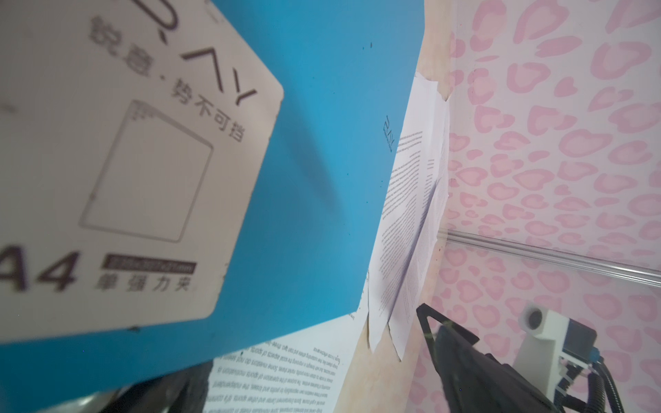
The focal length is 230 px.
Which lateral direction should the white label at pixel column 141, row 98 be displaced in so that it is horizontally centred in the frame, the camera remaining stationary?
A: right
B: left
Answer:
A
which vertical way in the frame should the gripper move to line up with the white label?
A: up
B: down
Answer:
A
